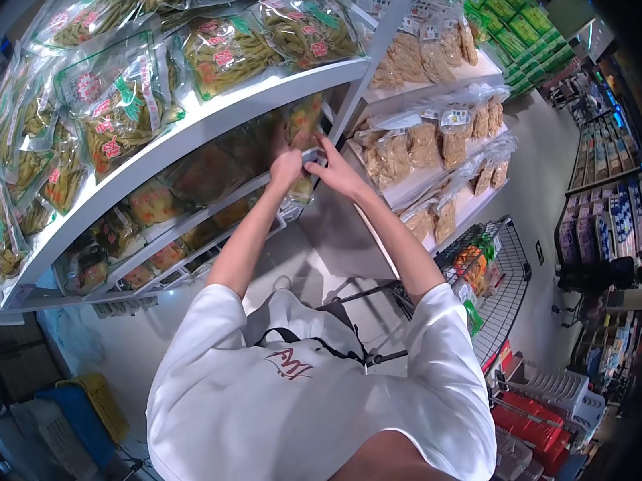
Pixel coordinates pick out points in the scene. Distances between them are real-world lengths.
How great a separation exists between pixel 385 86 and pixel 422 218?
1.271 ft

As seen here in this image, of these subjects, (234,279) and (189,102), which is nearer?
(189,102)

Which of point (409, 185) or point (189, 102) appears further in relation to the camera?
point (409, 185)

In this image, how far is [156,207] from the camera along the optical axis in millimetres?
440

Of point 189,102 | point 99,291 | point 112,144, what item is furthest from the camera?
point 99,291

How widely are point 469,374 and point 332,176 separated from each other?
0.369 m

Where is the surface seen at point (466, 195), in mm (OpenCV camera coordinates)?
(563, -173, 816)

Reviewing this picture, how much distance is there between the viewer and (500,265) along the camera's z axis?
3.584 feet

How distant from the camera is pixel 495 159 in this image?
2.402ft

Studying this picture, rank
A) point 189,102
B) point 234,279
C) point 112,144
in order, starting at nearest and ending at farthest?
point 112,144 < point 189,102 < point 234,279

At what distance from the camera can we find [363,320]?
5.061ft

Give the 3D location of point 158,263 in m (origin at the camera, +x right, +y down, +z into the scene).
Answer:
(-0.528, 0.072, 0.677)

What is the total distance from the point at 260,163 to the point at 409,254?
1.169 ft

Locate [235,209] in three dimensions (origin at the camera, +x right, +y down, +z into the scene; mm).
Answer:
(-270, -100, 740)

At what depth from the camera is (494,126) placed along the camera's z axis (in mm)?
691

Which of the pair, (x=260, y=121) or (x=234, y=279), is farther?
(x=260, y=121)

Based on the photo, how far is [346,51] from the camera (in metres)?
0.265

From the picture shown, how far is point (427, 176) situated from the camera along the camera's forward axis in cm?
60.5

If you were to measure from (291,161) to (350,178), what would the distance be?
10.9 cm

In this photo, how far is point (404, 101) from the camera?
521mm

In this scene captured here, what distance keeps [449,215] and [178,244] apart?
877mm

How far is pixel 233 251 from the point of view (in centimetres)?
36.5

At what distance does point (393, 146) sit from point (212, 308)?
490 millimetres
